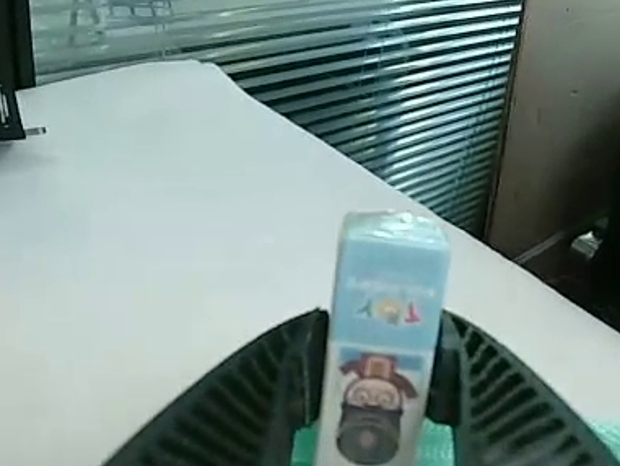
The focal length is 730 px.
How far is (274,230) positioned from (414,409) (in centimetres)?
41.8

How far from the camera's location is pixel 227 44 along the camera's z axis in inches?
33.70

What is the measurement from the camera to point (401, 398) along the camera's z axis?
5.25 inches

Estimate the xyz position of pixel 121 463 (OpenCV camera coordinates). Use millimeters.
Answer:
(-23, 28, 96)

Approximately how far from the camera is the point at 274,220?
557mm

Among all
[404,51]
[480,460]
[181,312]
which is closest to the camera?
[480,460]

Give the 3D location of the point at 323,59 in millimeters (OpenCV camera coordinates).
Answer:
(17, -228, 967)

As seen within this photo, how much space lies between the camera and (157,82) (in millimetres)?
719

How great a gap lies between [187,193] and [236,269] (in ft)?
0.321

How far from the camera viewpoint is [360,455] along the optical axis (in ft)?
0.448

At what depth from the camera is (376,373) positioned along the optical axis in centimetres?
13.3

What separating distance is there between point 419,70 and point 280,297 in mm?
711

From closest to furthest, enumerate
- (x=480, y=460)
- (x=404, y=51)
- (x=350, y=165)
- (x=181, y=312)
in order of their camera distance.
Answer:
(x=480, y=460)
(x=181, y=312)
(x=350, y=165)
(x=404, y=51)

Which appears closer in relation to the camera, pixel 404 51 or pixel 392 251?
pixel 392 251

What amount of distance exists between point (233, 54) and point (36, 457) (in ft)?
1.930

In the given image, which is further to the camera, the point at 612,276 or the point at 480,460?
the point at 612,276

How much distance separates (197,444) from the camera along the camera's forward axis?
0.099 metres

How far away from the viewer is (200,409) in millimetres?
107

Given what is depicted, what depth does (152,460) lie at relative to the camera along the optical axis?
9.6 centimetres

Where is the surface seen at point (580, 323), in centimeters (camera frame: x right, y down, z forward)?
(18.9, 6.4, 49.9)

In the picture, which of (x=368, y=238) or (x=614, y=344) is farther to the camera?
(x=614, y=344)

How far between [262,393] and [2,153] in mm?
529

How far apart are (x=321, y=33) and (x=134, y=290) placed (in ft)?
1.854
